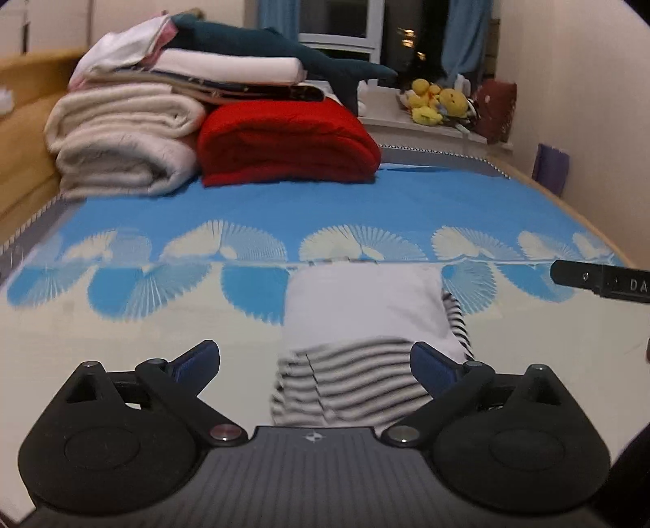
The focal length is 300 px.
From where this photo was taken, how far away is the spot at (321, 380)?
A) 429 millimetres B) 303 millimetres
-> B) 303 millimetres
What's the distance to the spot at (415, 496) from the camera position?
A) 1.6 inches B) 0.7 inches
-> A) 1.6 inches
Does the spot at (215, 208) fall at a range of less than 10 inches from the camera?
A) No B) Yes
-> A) No
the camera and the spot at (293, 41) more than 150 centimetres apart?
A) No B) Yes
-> A) No
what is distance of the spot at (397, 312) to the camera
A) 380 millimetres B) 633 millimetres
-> A) 380 millimetres
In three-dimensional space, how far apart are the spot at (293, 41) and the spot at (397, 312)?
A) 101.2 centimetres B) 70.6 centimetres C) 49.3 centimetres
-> A) 101.2 centimetres
